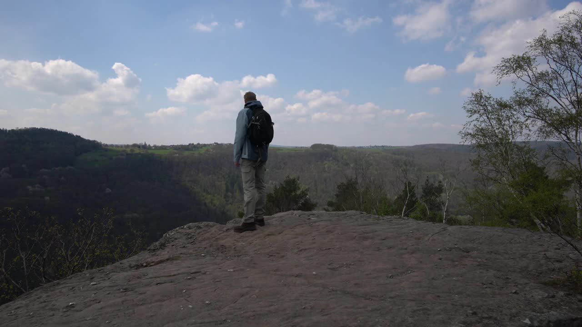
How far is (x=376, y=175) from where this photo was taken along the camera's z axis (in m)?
32.8

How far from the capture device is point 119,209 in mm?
55781

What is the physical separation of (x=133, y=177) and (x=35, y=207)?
37320 millimetres

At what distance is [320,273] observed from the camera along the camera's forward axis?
12.1ft

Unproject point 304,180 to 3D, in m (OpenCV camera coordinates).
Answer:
(3.21, 3.95, 68.00)

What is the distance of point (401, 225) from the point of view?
20.2 ft

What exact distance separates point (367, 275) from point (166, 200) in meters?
70.3

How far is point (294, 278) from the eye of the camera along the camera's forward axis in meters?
3.50

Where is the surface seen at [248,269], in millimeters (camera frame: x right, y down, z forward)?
(-570, 1439, 3979)

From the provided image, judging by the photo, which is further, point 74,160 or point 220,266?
point 74,160

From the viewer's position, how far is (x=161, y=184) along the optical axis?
76.9 metres

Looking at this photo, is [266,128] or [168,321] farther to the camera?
[266,128]

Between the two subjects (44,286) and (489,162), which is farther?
(489,162)

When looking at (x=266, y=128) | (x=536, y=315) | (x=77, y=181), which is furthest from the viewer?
(x=77, y=181)

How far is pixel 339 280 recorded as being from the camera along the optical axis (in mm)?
3398

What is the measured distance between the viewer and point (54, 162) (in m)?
70.3

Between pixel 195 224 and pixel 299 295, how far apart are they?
16.6 feet

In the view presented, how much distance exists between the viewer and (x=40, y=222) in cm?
877

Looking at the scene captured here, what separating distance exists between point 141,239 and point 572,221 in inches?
493

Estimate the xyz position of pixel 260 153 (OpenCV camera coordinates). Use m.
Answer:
(-0.62, -0.21, 5.93)

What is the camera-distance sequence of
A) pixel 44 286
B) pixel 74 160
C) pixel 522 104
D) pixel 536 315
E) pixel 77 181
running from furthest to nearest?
pixel 74 160, pixel 77 181, pixel 522 104, pixel 44 286, pixel 536 315

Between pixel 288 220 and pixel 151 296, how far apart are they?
3831 millimetres

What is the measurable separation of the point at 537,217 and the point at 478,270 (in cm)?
184
